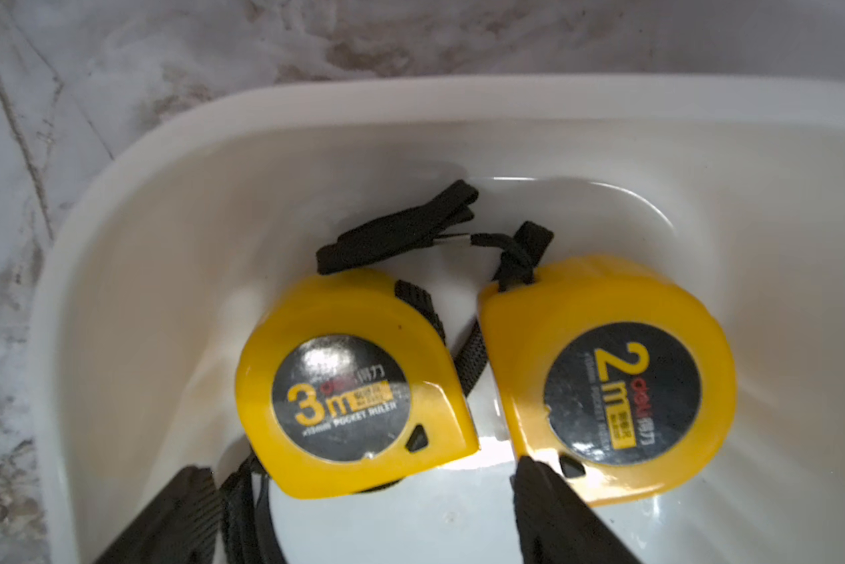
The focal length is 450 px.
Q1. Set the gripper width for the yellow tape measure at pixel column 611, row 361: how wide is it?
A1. Around 5.3 cm across.

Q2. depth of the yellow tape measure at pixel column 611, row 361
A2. About 10.6 cm.

